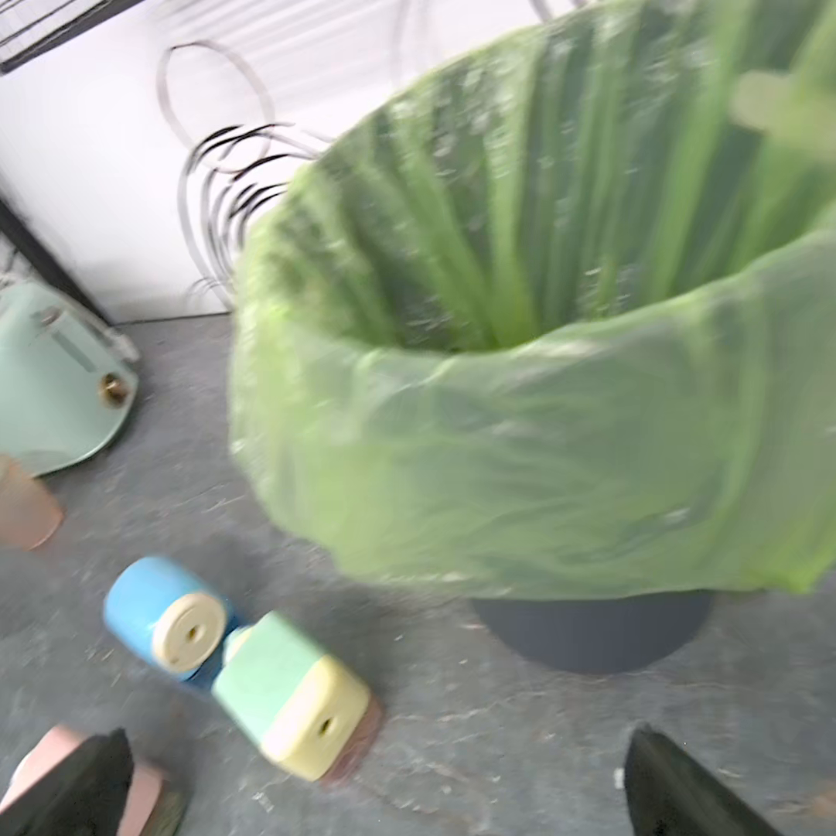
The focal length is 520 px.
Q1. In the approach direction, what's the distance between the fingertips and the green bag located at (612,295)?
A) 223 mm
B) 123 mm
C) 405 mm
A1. A)

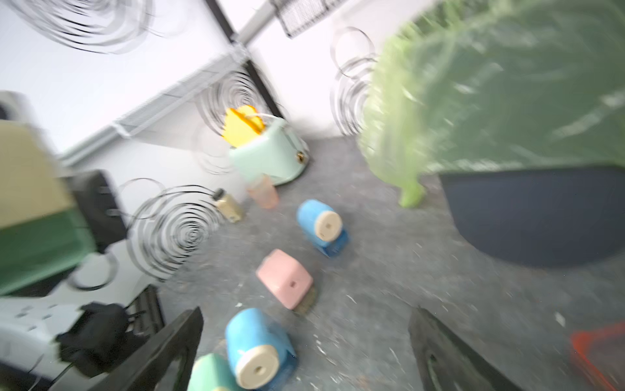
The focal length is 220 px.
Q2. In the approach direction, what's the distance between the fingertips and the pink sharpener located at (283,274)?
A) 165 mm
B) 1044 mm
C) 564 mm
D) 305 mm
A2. A)

